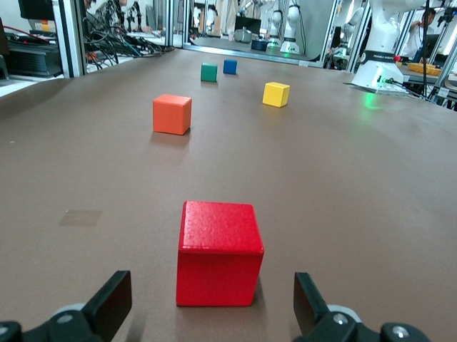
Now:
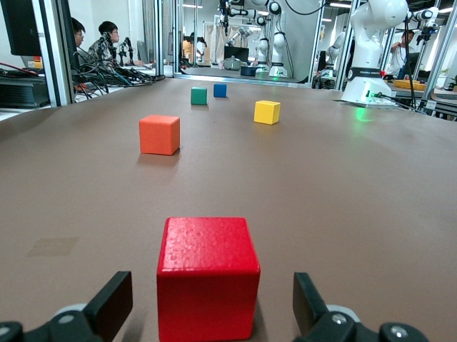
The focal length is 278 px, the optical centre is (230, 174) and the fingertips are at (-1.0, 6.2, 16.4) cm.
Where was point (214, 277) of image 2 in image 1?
[224, 255]
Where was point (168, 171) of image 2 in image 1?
[180, 151]
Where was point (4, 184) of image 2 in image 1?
[30, 157]
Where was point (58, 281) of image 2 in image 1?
[89, 248]
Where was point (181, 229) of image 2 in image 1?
[196, 212]
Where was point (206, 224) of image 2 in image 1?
[218, 208]
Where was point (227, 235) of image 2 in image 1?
[236, 220]
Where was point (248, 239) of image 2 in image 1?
[255, 225]
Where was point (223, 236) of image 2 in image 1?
[233, 221]
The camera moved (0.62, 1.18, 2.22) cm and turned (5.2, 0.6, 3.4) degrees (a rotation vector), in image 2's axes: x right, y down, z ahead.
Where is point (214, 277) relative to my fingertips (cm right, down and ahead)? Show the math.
Match in image 1: (224, 255)
Lens distortion: small
With the camera's turn undone = (224, 255) rotated by (-5.2, -0.6, -3.4) degrees = (227, 284)
Shift in x = 227 - 214 = 13 px
Pixels from centre = 227 - 230 = -3 px
Depth = (focal length * move right - pixels from centre * move ahead) / shift = (278 * 0.62 - (-3) * 2.22) / 13 = (172.36 - (-6.66)) / 13 = 179.02 / 13 = 13.8 cm
Right of the camera = (x - centre x) * depth / focal length = (214 - 230) * 13.8 / 278 = -0.8 cm
Down from the camera = (y - centre y) * depth / focal length = (277 - 174) * 13.8 / 278 = 5.1 cm
Offset = (right, down, depth) - fingertips = (-0.8, 5.1, 13.8) - (-1.0, 6.2, 16.4) = (0.2, -1.1, -2.6) cm
Between the fingers? maybe
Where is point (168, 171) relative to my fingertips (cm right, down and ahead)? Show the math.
Match in image 1: (180, 151)
Lens distortion: small
With the camera's turn undone = (180, 151) rotated by (-5.2, -0.6, -3.4) degrees = (177, 179)
Shift in x = 177 - 168 = 9 px, too small to triangulate
Estimated depth: about 35.6 cm
Right of the camera = (x - centre x) * depth / focal length = (168 - 230) * 35.6 / 278 = -7.9 cm
Down from the camera = (y - centre y) * depth / focal length = (171 - 174) * 35.6 / 278 = -0.4 cm
Offset = (right, down, depth) - fingertips = (-7.9, -0.4, 35.6) - (-1.0, 6.2, 16.4) = (-6.9, -6.6, 19.2) cm
Between the fingers? no
